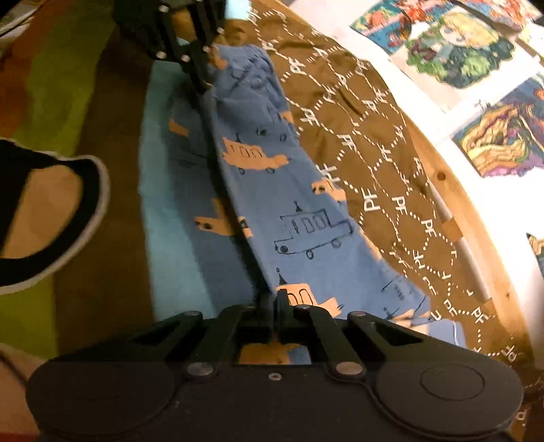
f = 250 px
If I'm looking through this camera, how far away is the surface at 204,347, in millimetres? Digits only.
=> 64
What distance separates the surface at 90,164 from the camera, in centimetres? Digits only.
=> 14.9
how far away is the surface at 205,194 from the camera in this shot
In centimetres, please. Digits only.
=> 20.9
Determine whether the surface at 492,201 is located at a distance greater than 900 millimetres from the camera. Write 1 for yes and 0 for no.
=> 0
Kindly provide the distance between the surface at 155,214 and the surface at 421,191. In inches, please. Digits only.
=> 18.2
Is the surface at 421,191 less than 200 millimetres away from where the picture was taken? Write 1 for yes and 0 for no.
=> 0
